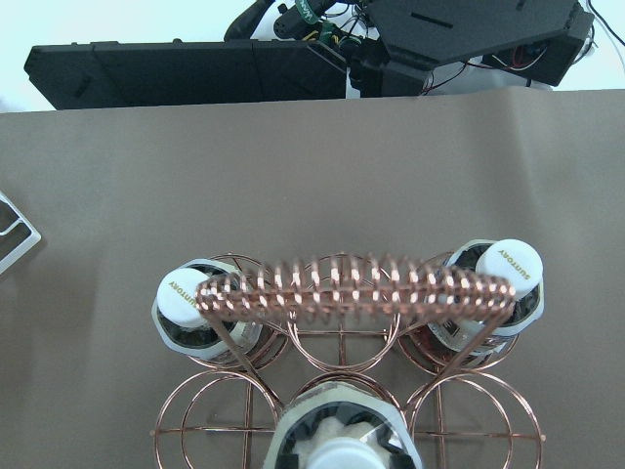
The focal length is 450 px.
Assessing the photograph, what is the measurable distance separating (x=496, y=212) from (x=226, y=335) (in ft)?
1.094

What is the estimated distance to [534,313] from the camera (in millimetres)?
276

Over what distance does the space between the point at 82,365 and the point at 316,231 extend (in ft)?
0.869

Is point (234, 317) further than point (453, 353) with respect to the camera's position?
No

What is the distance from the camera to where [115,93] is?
59.1cm

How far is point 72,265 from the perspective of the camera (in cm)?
47.5

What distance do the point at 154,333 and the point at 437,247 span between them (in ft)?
0.974

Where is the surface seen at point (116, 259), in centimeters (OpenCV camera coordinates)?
(-20.6, 2.3, 47.6)

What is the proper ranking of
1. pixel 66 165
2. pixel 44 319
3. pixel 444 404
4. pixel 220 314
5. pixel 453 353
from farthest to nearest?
pixel 66 165 → pixel 44 319 → pixel 444 404 → pixel 453 353 → pixel 220 314

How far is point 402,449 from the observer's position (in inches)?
7.11

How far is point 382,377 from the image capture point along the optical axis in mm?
425

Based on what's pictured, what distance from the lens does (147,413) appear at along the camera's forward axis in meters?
0.421

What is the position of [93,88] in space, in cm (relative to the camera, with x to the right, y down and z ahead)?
(-28.4, -19.2, 58.7)

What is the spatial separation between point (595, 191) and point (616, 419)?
0.227 metres

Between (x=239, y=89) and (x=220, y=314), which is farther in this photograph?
(x=239, y=89)

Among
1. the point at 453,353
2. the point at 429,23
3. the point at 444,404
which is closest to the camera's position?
the point at 453,353

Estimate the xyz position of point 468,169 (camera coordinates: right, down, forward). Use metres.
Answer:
(0.170, -0.074, 0.496)

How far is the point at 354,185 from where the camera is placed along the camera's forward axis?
1.624ft

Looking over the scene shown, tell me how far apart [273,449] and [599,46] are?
29.68 inches

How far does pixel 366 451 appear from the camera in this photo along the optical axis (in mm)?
160

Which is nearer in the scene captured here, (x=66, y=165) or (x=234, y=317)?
(x=234, y=317)

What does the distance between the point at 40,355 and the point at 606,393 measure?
53.6 cm

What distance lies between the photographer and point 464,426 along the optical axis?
40.7 centimetres
